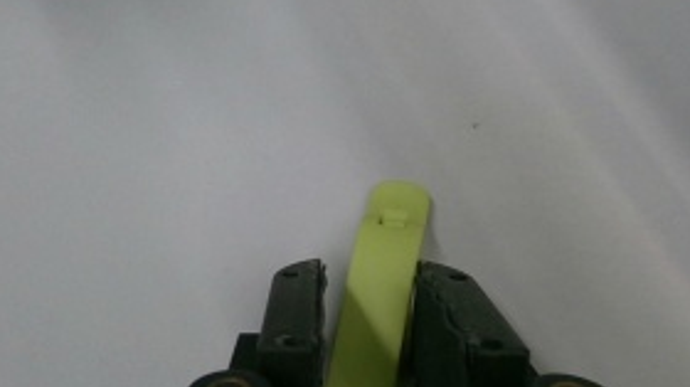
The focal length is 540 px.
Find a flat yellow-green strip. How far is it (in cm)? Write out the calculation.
Pixel: (375, 326)
Opposite edges: (335, 337), (401, 350)
Size in the image = sqrt((401 - 335)^2 + (350 - 337)^2) = 67 px
True size: about 1.1 cm
Distance = focal length * true size / size in the image = 540 * 1.1 / 67 = 8.9 cm
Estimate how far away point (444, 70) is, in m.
0.13
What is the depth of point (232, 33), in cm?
14.0
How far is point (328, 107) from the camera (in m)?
0.13
